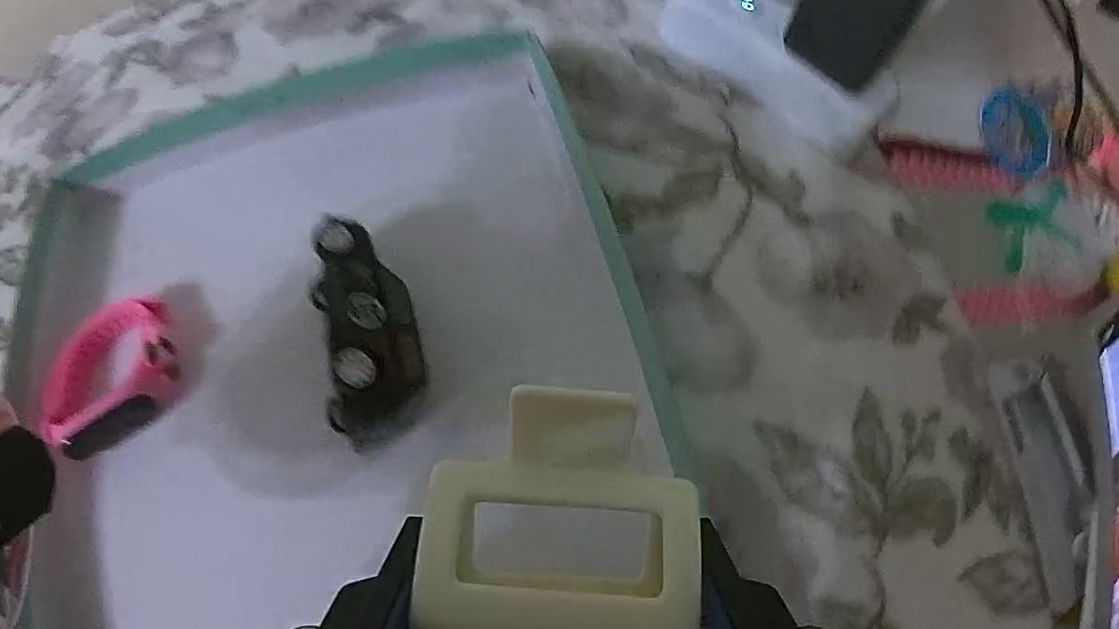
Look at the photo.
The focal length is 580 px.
The black toy car has a width of 2.7 cm.
The distance between the camera and the black toy car comes out to 15.6 cm.
